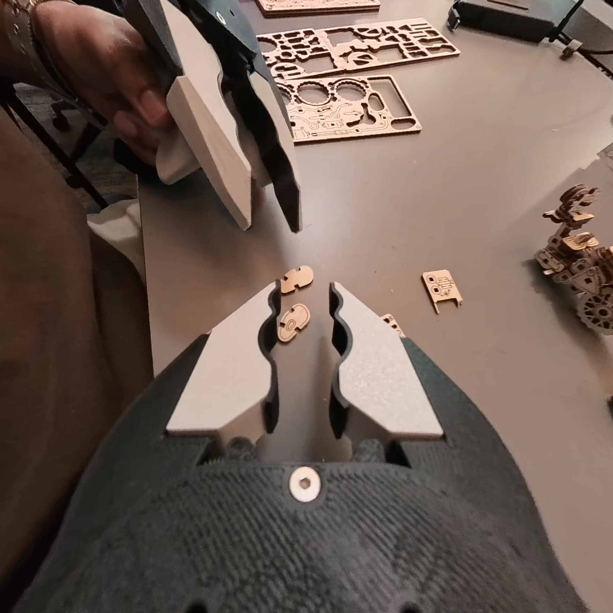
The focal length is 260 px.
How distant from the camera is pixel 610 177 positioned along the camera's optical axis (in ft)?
0.848

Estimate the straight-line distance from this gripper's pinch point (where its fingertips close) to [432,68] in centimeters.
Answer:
35.5

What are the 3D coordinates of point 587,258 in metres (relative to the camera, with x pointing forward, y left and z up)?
(0.174, -0.190, 0.033)

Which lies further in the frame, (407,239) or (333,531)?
(407,239)

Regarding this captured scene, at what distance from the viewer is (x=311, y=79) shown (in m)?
0.275

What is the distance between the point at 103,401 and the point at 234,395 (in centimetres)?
12.1

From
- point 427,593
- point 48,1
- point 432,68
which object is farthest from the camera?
point 432,68

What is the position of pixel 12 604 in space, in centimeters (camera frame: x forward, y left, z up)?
(11.9, 13.6, -13.8)

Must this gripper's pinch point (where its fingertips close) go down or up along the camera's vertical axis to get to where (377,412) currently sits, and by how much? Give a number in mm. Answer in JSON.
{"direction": "down", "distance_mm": 42}

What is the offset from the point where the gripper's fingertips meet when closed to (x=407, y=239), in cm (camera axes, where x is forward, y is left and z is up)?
(5.5, -8.2, 3.9)

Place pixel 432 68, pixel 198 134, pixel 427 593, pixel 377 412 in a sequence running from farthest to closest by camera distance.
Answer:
pixel 432 68 → pixel 198 134 → pixel 377 412 → pixel 427 593

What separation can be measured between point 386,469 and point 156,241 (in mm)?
203

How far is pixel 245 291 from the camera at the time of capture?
17.9 centimetres

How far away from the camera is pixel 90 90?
0.569 feet

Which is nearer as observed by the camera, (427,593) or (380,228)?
(427,593)

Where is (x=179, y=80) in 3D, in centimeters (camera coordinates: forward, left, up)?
(10.8, 5.3, 9.5)

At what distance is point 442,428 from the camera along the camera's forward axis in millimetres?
64

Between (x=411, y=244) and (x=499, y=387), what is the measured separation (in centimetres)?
11.7

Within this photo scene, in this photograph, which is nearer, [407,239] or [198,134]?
[198,134]

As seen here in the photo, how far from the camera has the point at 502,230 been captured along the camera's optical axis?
22.0 cm

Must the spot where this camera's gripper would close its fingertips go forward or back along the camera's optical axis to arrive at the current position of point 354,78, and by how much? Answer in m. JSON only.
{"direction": "forward", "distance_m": 0.130}

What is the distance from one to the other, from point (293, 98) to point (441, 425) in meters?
0.317

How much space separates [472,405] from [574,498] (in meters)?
0.152

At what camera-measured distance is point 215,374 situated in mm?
78

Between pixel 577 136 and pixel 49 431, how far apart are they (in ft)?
1.694

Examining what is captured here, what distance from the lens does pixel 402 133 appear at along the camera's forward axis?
0.259 meters

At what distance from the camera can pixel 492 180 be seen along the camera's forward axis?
243mm
